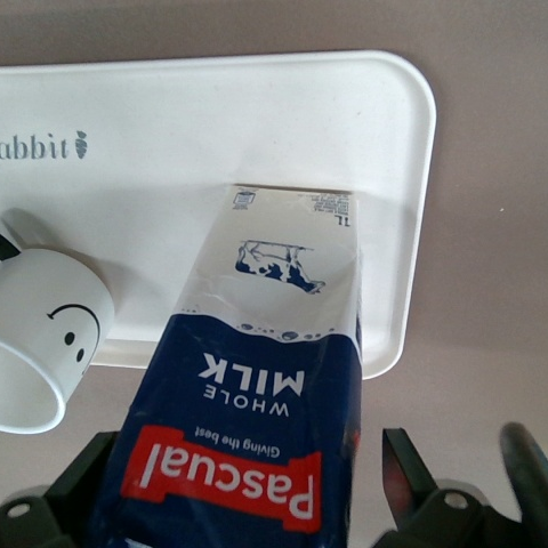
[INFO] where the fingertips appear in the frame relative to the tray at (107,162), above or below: below
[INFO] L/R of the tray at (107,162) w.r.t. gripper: left
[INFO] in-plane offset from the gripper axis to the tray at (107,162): 9cm to the left, 11cm up
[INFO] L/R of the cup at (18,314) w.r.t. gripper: left
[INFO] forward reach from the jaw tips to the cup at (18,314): 9cm
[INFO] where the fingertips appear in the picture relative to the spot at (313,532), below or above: above
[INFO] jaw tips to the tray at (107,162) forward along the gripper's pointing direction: 11cm
